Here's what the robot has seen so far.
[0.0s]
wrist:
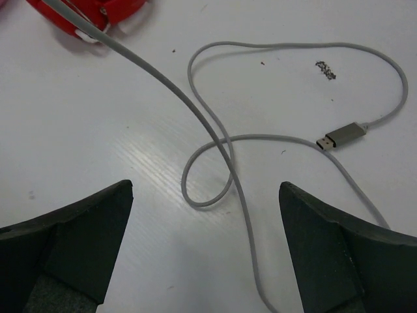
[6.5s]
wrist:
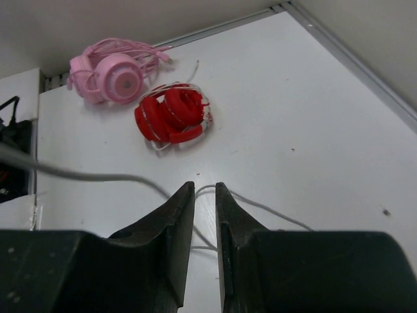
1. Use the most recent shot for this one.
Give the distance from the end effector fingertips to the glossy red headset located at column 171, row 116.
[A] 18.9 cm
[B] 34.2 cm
B
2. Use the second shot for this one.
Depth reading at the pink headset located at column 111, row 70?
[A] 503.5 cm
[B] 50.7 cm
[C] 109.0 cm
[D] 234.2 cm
B
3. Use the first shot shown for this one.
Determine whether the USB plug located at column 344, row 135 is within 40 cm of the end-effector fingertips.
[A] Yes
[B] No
A
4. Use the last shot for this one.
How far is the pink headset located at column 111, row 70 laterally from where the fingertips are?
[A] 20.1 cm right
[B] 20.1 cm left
B
